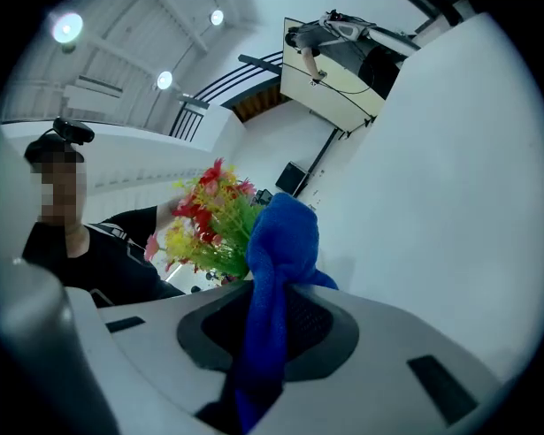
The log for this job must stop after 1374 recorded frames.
Prompt: Checking: how far is the spot at pixel (x=194, y=151) from my camera right now in m? A rough figure will do.
Response: 2.2

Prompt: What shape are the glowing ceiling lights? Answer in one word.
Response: Round

Prompt: What's the camera's distance to the spot at pixel (x=184, y=173) in m? A rough figure will do.
Response: 2.8

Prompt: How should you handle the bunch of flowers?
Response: Gently, by the stems

Prompt: what's the gap in depth from the spot at pixel (x=241, y=98) to the spot at pixel (x=268, y=133)
I need it in m. A rough figure will do.
Response: 1.2

Prompt: Estimate the camera's range to the blue cloth at (x=285, y=241). I need it in m. A rough figure will do.
Response: 0.1

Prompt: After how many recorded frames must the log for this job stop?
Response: The log must stop after 1374 frames.

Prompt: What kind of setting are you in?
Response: You are indoors in a bright room with white walls and ceiling lights.

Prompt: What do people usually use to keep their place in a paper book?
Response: A bookmark

